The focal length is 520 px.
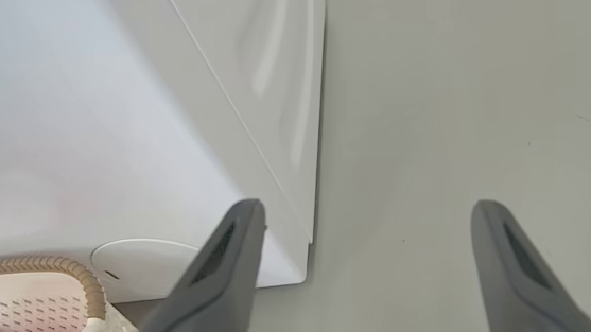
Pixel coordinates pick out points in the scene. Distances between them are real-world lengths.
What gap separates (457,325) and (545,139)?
0.216m

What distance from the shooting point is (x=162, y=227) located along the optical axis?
39.6cm

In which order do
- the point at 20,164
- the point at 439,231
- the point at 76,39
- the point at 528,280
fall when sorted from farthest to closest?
the point at 439,231
the point at 20,164
the point at 76,39
the point at 528,280

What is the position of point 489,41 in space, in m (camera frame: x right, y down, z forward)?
(0.236, -0.153, 0.618)

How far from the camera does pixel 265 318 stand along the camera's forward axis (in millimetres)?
486

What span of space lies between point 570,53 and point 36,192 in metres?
0.543

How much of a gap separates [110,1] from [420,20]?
0.512 meters

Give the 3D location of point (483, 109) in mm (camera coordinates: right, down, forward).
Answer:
(205, -62, 555)

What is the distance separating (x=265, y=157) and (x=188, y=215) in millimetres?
75

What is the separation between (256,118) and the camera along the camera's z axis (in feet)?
1.338

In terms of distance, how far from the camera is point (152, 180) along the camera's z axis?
1.151 ft

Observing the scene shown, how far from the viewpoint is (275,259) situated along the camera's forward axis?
16.84 inches

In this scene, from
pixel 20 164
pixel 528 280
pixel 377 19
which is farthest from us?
pixel 377 19

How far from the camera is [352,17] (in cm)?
73.1

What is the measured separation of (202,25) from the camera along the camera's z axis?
0.339 meters

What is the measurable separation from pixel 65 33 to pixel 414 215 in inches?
13.69

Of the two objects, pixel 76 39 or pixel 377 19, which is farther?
pixel 377 19

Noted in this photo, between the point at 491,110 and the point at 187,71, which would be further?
the point at 491,110

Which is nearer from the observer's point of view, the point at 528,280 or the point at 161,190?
the point at 528,280

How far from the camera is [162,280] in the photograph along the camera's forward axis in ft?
1.526

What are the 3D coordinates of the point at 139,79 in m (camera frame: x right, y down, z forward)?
(-0.081, -0.045, 0.281)

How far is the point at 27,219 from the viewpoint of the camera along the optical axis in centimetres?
39.3
